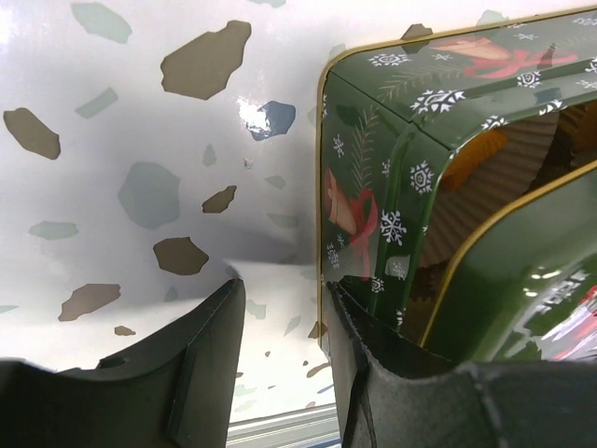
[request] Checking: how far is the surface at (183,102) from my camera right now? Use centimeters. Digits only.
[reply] 9.7
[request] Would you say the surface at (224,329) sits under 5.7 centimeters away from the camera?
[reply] No.
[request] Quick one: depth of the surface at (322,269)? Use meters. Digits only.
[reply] 0.160
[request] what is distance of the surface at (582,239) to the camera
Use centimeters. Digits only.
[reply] 8.3
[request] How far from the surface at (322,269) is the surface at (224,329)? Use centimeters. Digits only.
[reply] 6.4
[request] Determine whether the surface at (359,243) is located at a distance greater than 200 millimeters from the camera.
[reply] No.
